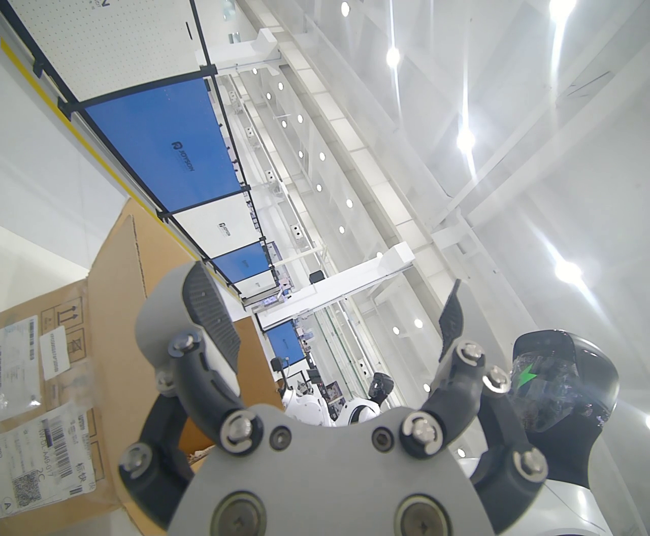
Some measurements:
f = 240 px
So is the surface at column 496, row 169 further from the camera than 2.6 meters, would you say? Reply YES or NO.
YES
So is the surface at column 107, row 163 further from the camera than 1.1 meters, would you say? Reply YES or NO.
YES
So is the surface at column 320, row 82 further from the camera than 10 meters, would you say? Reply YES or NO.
NO
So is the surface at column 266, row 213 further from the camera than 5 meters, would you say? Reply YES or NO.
YES
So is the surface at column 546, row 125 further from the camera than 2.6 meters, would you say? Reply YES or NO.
YES
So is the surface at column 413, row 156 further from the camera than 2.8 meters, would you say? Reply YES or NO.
YES
